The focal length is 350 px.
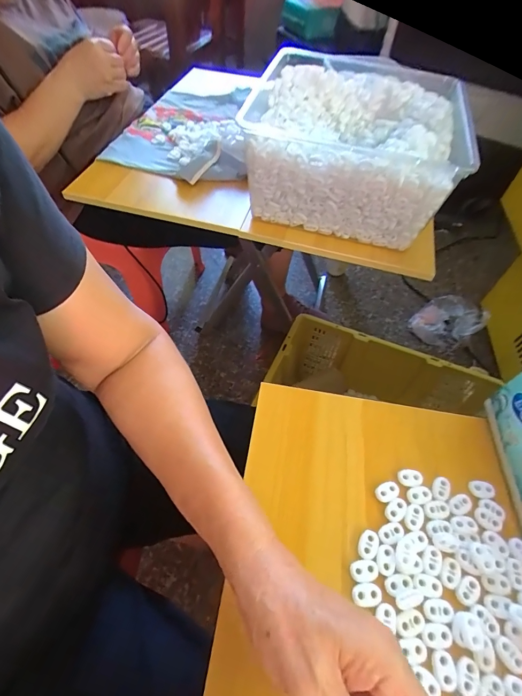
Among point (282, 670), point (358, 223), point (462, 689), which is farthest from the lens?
point (358, 223)

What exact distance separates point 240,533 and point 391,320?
3.343 feet

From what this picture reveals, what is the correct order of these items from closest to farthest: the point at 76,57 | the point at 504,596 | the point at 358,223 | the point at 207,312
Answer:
the point at 504,596
the point at 358,223
the point at 76,57
the point at 207,312

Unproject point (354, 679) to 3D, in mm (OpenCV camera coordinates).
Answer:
(48, 171, 180)

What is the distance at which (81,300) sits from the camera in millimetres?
251

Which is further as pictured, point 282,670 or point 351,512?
point 351,512

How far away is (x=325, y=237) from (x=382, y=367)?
411 mm

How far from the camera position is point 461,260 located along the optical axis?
4.220 feet

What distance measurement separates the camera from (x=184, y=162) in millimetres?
613

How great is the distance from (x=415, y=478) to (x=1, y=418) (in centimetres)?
32.8

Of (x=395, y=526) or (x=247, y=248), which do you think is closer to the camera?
(x=395, y=526)

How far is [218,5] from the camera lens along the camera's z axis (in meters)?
1.559

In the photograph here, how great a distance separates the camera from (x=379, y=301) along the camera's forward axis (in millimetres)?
1181

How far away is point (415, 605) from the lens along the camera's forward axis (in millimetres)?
272

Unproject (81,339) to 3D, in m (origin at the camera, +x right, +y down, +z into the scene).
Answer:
(-0.133, -0.007, 0.260)

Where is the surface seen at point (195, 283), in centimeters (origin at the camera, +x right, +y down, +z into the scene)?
(-22.5, -22.1, 120.2)

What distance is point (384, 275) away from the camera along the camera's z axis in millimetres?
1184

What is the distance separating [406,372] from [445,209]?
901 mm

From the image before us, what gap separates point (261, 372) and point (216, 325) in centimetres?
23.7

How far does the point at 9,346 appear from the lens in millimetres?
188

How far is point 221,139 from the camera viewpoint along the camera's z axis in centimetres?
63.5

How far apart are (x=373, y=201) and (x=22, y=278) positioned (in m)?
0.418
